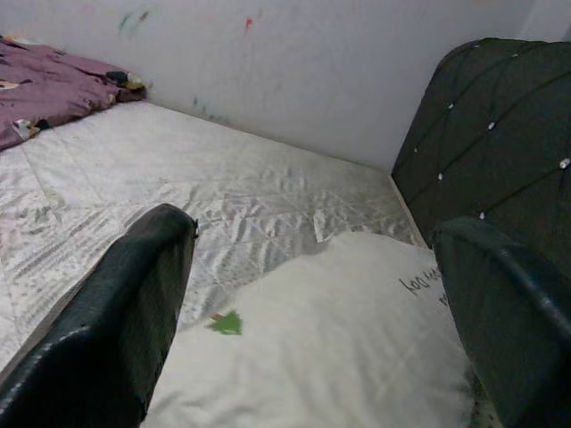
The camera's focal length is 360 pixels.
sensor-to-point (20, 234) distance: 0.645 m
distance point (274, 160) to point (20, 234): 0.819 m
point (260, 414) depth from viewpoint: 0.321 m
